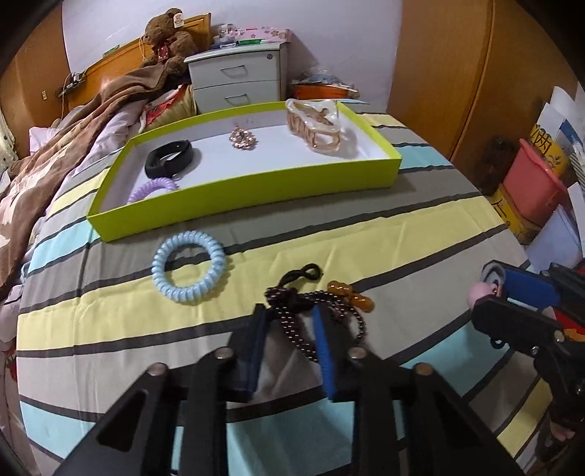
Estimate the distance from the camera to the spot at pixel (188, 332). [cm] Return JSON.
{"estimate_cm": 11.8}
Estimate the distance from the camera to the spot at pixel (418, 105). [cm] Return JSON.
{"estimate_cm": 69.4}
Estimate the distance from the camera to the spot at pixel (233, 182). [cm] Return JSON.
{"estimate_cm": 14.6}
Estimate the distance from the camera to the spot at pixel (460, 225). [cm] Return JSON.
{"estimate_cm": 16.5}
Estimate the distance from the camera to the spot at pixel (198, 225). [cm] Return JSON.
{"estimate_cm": 16.3}
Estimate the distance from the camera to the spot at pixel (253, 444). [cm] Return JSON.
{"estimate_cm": 8.3}
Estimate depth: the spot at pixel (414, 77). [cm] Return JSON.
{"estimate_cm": 66.6}
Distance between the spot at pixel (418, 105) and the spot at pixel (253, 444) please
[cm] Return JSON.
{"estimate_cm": 111.0}
